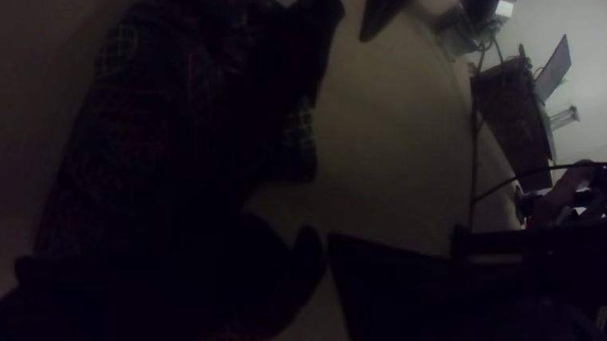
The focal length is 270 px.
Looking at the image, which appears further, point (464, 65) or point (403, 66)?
point (464, 65)

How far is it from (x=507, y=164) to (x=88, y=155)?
0.650m

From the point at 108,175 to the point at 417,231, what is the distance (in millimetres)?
268

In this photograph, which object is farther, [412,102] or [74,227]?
[412,102]

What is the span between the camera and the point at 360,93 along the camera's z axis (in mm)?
251

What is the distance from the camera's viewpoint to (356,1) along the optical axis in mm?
289

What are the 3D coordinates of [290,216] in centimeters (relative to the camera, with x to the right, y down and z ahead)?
(-0.9, 3.2, 19.1)

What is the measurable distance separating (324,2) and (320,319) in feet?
0.852

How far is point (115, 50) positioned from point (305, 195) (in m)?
0.159

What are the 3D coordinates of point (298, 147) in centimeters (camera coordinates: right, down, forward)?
(-0.3, -1.6, 18.6)

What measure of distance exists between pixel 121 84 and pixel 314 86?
4.66 inches

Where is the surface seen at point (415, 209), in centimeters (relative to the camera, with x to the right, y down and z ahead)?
(11.5, 4.0, 26.3)

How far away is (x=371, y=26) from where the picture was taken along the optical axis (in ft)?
0.509

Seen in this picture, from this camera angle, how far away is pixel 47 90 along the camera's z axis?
4.56 inches

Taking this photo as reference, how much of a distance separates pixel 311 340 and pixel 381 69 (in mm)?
270

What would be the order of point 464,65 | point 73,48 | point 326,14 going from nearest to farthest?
point 73,48, point 326,14, point 464,65

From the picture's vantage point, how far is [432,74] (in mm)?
340

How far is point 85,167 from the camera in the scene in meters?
0.105

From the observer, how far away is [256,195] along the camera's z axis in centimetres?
18.1

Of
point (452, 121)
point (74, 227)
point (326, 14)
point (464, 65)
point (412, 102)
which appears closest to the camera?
point (74, 227)

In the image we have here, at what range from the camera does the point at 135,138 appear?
0.120 m

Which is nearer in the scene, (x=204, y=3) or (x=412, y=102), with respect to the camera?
(x=204, y=3)

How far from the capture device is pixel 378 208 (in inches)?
9.28
